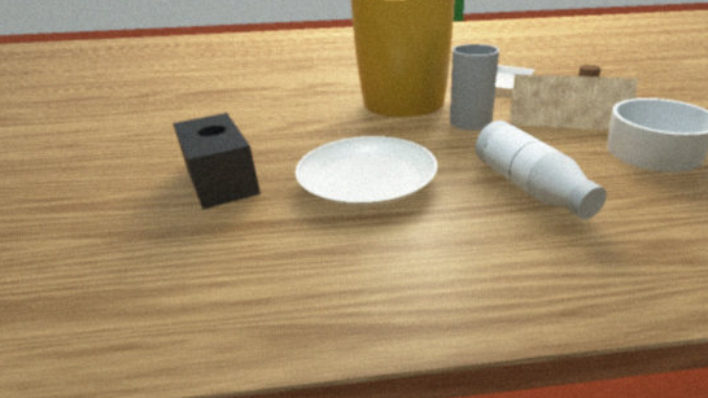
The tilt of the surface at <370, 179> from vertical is 90 degrees.
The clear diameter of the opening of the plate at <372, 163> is 13 centimeters.
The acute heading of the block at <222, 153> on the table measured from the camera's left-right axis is 66 degrees.
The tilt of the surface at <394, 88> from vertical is 5 degrees.
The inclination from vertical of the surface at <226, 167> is 0 degrees.
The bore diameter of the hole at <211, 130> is 3 centimeters.
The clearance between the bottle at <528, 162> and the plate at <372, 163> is 5 centimeters.
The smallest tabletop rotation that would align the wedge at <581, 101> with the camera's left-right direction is 16 degrees.
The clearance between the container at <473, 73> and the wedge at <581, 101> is 2 centimeters.
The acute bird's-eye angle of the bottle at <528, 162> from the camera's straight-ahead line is 18 degrees.
